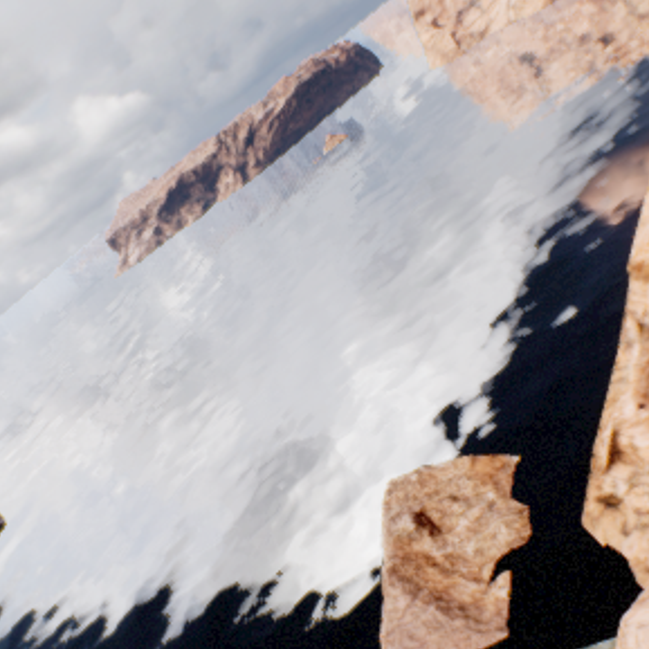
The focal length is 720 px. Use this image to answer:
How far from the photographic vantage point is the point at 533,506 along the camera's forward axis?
37.7 metres

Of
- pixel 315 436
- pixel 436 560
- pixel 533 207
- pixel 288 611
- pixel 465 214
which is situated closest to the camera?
pixel 436 560

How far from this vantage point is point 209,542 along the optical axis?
180 ft

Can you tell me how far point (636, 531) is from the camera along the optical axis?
31.5 meters

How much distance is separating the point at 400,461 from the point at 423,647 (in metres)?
15.9

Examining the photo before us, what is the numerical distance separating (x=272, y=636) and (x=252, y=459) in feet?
72.2

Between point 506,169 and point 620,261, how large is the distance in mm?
31967

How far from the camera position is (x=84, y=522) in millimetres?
74907

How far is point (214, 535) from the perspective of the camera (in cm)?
5543

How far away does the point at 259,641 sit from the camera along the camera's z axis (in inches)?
1648

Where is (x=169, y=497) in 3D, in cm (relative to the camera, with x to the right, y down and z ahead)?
(-1481, 1658, 6639)

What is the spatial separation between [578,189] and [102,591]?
178 feet

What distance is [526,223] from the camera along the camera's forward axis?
66638 millimetres

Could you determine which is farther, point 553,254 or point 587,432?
point 553,254

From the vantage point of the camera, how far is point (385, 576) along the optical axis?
120 ft

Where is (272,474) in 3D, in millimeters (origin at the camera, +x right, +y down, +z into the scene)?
(-4326, 12415, 57575)

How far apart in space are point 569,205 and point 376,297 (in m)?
20.4

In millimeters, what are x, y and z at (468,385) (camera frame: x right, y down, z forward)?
(9917, 4442, 50819)

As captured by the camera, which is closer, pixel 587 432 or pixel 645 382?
pixel 645 382

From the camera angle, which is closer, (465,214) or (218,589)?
(218,589)

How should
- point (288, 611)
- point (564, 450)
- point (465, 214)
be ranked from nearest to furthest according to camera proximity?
point (564, 450)
point (288, 611)
point (465, 214)

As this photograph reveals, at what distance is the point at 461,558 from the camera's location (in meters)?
37.0

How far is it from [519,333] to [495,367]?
3483 mm
